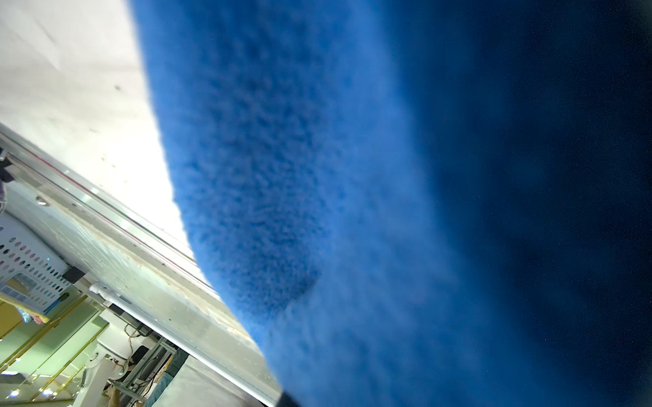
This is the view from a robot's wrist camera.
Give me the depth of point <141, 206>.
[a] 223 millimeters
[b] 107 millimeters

b

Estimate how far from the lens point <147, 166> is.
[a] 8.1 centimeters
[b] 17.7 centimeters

a

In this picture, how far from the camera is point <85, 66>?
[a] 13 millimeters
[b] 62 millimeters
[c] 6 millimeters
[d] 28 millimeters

b

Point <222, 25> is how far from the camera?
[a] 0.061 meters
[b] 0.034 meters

a

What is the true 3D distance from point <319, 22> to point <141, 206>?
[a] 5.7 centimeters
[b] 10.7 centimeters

b

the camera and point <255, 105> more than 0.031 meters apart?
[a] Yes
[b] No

a

